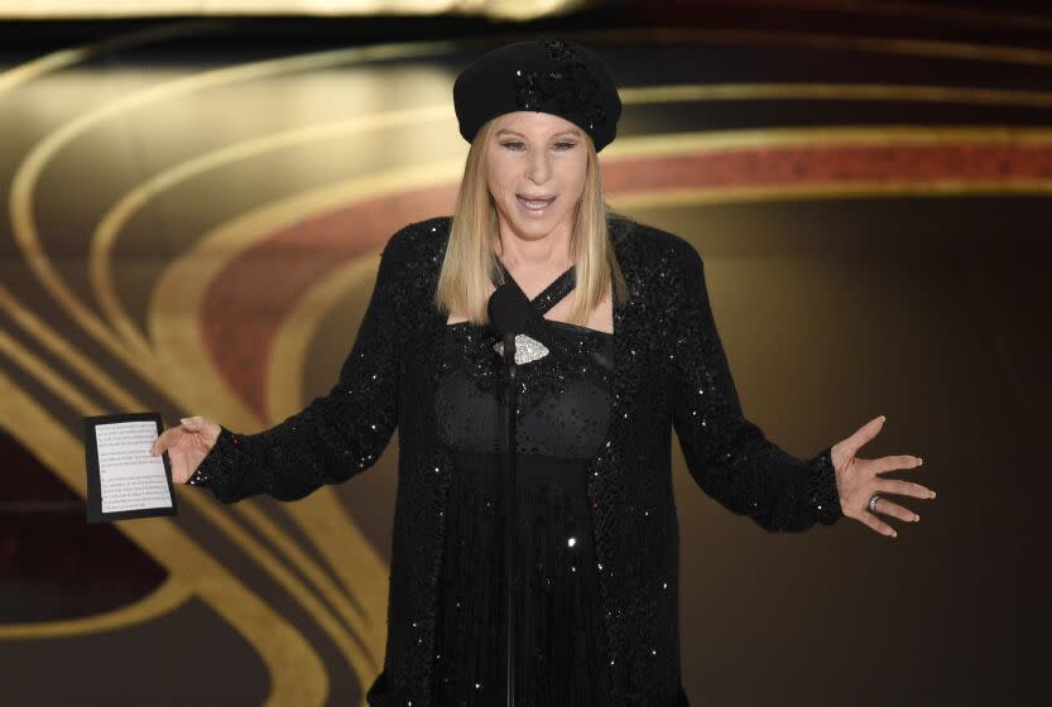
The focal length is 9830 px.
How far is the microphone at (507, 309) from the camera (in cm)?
1358.6
